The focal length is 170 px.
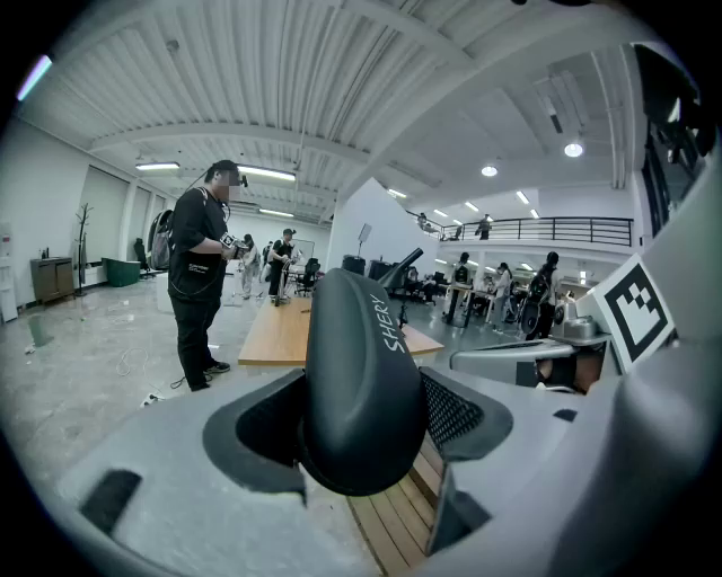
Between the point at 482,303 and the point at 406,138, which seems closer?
the point at 406,138

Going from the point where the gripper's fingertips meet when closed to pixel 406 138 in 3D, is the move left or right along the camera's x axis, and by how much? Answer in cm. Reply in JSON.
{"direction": "right", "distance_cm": 54.7}

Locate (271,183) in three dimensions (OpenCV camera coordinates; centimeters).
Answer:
(-215.2, -253.5, 347.0)

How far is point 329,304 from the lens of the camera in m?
0.12

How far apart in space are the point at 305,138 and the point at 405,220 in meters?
3.86

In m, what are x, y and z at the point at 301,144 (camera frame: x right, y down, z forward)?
(-0.826, -2.022, 1.918)

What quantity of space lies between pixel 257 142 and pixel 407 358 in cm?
361.8

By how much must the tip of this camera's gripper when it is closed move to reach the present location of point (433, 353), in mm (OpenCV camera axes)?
(407, 320, 776)

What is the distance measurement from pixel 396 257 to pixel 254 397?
5165 mm

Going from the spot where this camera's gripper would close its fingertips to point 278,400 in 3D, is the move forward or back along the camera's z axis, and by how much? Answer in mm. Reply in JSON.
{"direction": "back", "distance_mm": 35}

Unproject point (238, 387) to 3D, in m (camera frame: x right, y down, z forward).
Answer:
(-0.065, 0.054, 0.072)

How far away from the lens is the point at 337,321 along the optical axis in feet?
0.36

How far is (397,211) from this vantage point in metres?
4.86

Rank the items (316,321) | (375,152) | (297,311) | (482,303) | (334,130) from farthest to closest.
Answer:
(482,303)
(375,152)
(334,130)
(297,311)
(316,321)

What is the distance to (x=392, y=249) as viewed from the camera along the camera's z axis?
489.8cm

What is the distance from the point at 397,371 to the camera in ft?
0.30

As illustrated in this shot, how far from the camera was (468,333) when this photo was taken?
9.383 ft

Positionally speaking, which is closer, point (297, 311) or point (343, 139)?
point (297, 311)

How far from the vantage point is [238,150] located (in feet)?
7.20

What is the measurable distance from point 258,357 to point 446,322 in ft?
11.58

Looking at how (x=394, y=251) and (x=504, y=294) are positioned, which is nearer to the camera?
(x=504, y=294)

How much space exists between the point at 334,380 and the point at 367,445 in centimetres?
3.7

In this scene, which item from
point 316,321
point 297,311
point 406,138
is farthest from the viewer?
point 406,138

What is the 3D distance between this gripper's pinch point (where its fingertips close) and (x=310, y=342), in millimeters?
45

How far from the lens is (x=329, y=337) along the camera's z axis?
10.4 centimetres

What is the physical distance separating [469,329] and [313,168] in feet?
15.19

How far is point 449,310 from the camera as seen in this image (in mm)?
3243
